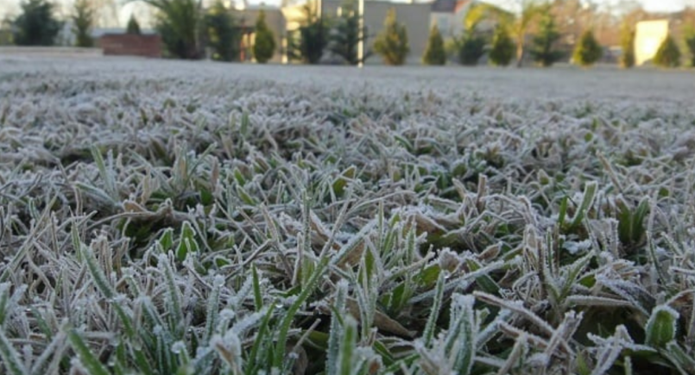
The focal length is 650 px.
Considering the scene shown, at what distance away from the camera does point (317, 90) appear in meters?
3.39

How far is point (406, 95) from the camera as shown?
123 inches

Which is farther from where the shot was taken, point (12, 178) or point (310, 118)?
point (310, 118)

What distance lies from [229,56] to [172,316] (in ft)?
69.2

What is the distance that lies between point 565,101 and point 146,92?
2.13 metres

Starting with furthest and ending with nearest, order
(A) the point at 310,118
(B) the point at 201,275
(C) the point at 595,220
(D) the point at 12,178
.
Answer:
(A) the point at 310,118
(D) the point at 12,178
(C) the point at 595,220
(B) the point at 201,275

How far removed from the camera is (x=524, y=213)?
936mm

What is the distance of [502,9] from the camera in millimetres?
24349

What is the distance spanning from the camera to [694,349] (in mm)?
629

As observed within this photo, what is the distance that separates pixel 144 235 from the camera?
3.39ft

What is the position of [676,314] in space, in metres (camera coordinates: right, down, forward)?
(0.30, 0.12, 0.61)

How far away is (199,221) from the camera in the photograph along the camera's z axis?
40.5 inches

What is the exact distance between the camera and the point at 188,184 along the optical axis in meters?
1.21

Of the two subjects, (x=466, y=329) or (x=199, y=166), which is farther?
(x=199, y=166)

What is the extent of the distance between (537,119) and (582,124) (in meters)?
0.16

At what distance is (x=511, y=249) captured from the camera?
0.91 metres

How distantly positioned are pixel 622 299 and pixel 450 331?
0.85 ft

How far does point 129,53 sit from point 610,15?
30242mm

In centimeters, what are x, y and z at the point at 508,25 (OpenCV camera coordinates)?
(582, -586, 2353)

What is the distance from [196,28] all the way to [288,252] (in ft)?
66.7

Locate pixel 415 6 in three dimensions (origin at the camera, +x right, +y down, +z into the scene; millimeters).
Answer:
(3864, -10292, 36818)

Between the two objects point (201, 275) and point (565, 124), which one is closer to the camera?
point (201, 275)

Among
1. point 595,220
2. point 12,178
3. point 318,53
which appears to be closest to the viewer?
point 595,220
